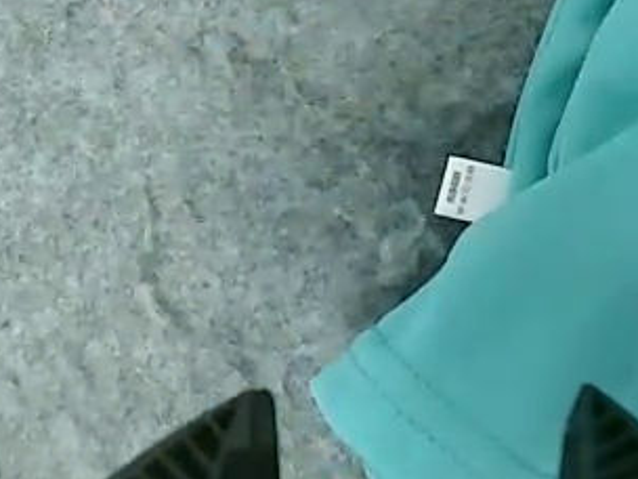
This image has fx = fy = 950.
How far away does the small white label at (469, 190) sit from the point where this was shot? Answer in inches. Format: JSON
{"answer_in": 8.5}
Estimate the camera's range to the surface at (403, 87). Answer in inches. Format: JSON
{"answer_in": 8.8}
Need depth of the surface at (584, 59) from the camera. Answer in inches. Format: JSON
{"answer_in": 8.0}
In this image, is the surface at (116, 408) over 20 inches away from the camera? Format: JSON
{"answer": false}
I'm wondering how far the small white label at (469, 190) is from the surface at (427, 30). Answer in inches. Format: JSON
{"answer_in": 1.6}
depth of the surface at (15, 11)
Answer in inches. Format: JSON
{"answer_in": 9.8}
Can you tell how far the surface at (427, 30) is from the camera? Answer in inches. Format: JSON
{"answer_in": 8.8}
